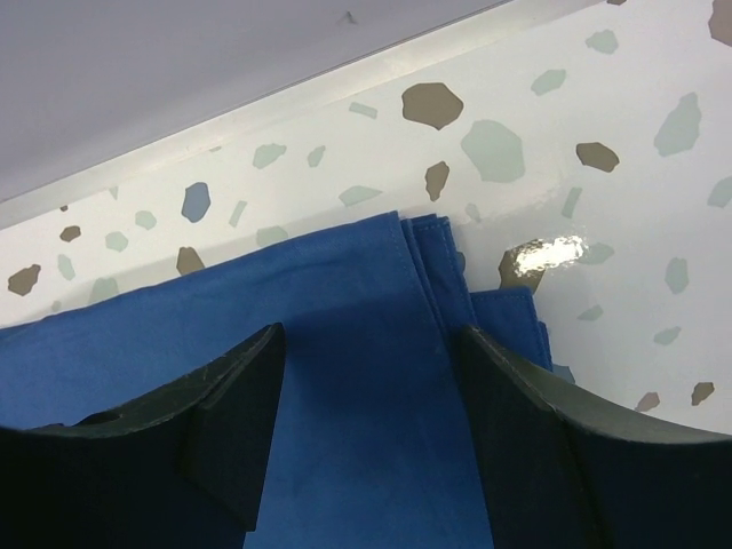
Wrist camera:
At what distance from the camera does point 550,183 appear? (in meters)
Somewhere near 0.149 m.
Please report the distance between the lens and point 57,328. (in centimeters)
Approximately 17.2 cm.
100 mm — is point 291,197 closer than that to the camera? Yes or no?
No.
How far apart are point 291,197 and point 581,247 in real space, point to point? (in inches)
approx 4.0 in
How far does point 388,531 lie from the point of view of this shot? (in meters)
About 0.152 m.
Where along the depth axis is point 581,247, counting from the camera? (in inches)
5.8 in from the camera.
